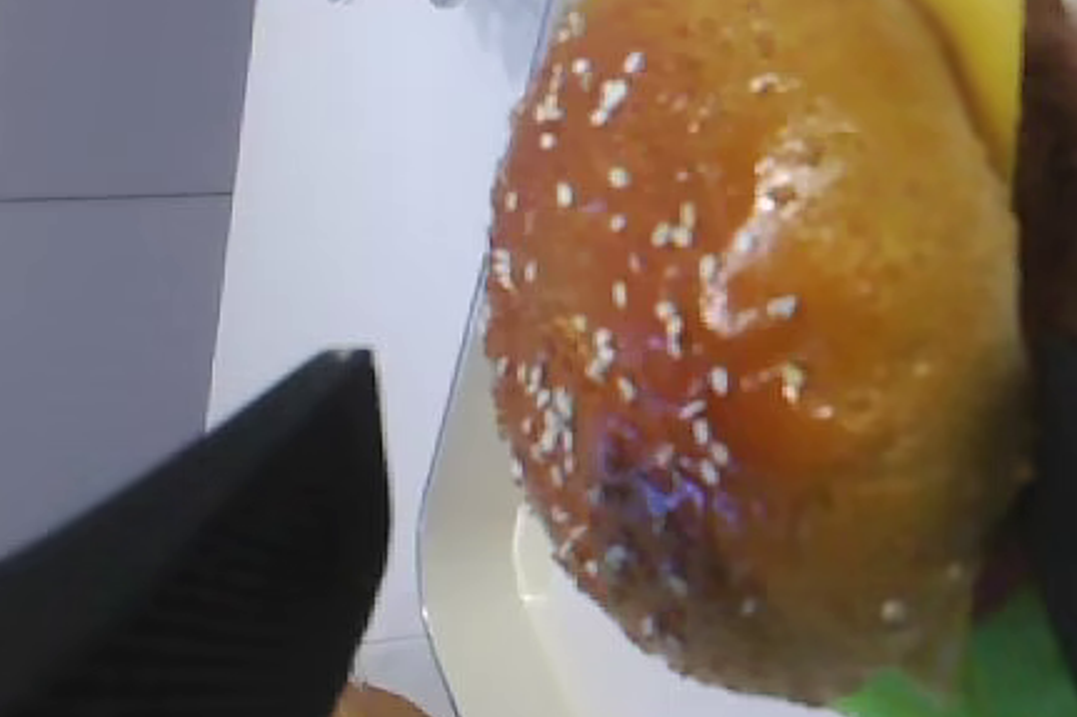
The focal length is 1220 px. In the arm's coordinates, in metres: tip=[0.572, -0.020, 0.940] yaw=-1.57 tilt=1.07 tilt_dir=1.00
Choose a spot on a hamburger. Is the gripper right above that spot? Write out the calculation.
Hamburger: at (763, 303)
Going straight down, the gripper lands at: (699, 477)
Offset right in the image ≈ 0.012 m
Offset up in the image ≈ 0.017 m
Image right, in the arm's axes = (cos(yaw), sin(yaw)) = (cos(-1.57), sin(-1.57)) = (0.001, -1.000)
Image up, in the arm's axes = (-sin(yaw), cos(yaw)) = (1.000, 0.001)
Move = offset right * image right + offset up * image up = 0.012 * (0.001, -1.000) + 0.017 * (1.000, 0.001) = (0.017, -0.012) m
Target = tip + move = (0.572, -0.020) + (0.017, -0.012) = (0.589, -0.032) m
Length of the move = sqrt(0.017^2 + (-0.012)^2) = 0.021 m
Lined up (within 0.02 m)? 0.021 >= 0.02, so no
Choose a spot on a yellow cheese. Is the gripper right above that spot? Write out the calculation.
Yellow cheese: at (980, 38)
Going straight down, the gripper lands at: (699, 477)
Offset right in the image ≈ 0.016 m
Offset up in the image ≈ 0.044 m
Image right, in the arm's axes = (cos(yaw), sin(yaw)) = (cos(-1.57), sin(-1.57)) = (0.001, -1.000)
Image up, in the arm's axes = (-sin(yaw), cos(yaw)) = (1.000, 0.001)
Move = offset right * image right + offset up * image up = 0.016 * (0.001, -1.000) + 0.044 * (1.000, 0.001) = (0.044, -0.016) m
Target = tip + move = (0.572, -0.020) + (0.044, -0.016) = (0.616, -0.036) m
Length of the move = sqrt(0.044^2 + (-0.016)^2) = 0.047 m
Lined up (within 0.02 m)? 0.047 >= 0.02, so no
